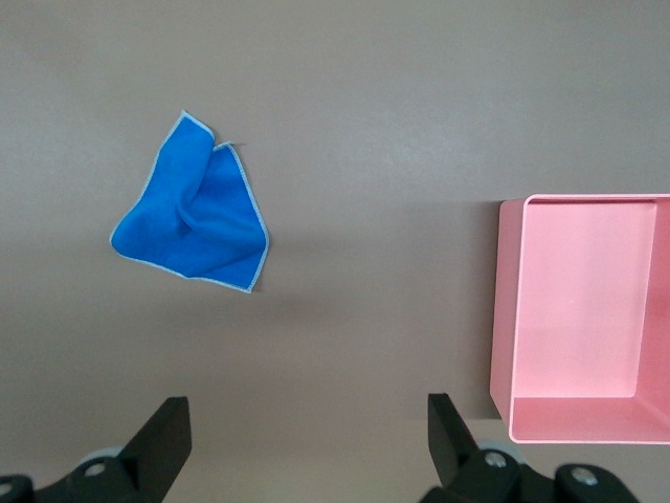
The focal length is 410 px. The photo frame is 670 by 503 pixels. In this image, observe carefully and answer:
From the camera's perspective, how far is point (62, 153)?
0.577 m

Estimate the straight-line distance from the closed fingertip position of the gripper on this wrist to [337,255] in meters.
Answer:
0.432

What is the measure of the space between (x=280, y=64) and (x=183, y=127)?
160mm

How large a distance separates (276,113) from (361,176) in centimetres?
14.7

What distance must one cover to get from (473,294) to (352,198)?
0.749 feet

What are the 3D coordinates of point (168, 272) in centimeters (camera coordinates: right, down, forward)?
(-25.3, 3.0, 60.3)

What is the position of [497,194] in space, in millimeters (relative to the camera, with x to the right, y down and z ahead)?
(228, -83, 573)

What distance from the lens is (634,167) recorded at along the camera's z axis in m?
0.563

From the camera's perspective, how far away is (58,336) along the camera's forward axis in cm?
62.2

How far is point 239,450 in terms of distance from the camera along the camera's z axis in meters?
0.646

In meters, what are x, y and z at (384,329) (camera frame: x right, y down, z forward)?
(0.071, 0.115, 0.608)

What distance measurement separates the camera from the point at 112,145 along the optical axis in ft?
1.884

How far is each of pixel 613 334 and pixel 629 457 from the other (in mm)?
209

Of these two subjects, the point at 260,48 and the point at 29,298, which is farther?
the point at 29,298

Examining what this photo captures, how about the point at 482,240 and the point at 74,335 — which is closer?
the point at 482,240

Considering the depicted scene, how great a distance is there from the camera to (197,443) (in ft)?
2.119

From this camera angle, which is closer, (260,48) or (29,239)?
(260,48)

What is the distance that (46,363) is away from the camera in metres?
0.629

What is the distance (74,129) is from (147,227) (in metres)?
0.173

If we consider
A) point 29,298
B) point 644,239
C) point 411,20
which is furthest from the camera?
point 29,298

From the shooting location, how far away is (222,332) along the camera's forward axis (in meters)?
0.615

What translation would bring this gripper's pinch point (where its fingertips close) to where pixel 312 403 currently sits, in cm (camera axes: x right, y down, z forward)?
(-2.8, 17.5, 46.7)

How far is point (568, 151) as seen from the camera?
562mm

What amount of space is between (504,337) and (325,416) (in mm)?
296

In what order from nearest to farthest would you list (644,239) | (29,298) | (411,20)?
(411,20) → (644,239) → (29,298)

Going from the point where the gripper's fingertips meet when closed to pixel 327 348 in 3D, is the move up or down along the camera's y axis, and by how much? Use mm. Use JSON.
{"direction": "down", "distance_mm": 85}

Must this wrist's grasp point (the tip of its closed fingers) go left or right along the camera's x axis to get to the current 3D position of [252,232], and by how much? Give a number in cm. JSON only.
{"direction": "left", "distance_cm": 11.0}
